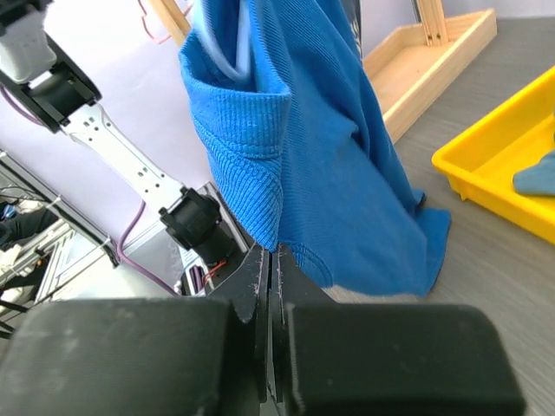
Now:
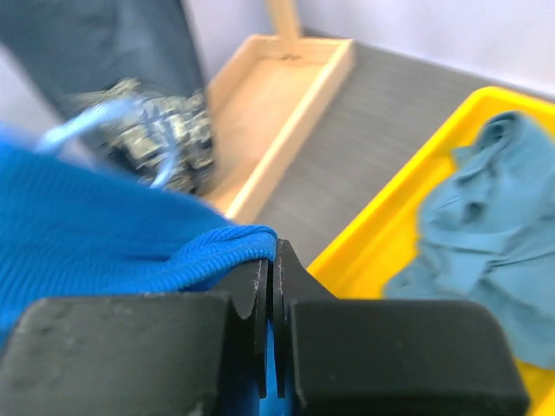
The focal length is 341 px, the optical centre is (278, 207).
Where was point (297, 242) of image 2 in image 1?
[428, 158]
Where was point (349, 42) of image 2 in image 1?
[489, 11]
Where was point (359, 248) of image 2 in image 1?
[490, 149]
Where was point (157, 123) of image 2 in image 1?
hidden
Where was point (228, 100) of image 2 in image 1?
[372, 79]
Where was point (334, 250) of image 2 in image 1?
[463, 138]
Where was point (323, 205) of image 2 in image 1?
[456, 131]
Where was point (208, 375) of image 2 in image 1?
on the gripper
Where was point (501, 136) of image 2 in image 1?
out of view
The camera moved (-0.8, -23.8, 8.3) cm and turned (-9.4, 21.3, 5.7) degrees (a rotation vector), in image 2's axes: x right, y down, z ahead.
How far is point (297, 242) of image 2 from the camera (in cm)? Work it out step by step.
Match in image 1: (428, 158)
Lens distortion: small
Without the rotation = (428, 158) rotated by (9.4, -21.3, -5.7) degrees = (287, 97)
Shift in y = 97 − 242 = -145 px
Pixels from centre = 97 − 207 = -110 px
Depth = (focal length × move down − pixels from centre × move ahead) / shift = (341 × (-23.8) − (-110) × 8.3) / (-145) = (-8115.8 − (-913)) / (-145) = -7202.8 / (-145) = 49.7 cm
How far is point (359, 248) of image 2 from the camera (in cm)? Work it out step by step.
Match in image 1: (490, 149)
Lens distortion: small
Without the rotation = (490, 149) rotated by (9.4, -21.3, -5.7) degrees = (338, 88)
Shift in y = 88 − 248 = -160 px
Pixels from centre = 88 − 207 = -119 px
Depth = (focal length × move down − pixels from centre × move ahead) / shift = (341 × (-23.8) − (-119) × 8.3) / (-160) = (-8115.8 − (-987.7)) / (-160) = -7128.1 / (-160) = 44.6 cm
